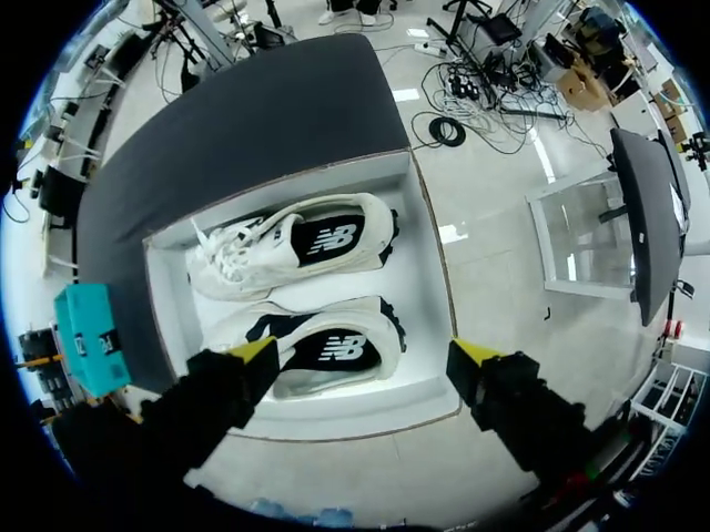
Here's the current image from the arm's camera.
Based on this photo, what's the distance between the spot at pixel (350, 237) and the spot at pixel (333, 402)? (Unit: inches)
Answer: About 9 in
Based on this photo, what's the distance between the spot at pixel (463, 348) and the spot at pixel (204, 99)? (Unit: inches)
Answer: About 24 in
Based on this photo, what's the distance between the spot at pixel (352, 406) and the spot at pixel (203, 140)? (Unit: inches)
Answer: About 20 in
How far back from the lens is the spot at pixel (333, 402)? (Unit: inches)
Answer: About 11 in
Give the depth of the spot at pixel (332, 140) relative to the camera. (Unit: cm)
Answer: About 32 cm
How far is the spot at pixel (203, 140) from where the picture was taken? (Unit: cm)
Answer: About 33 cm
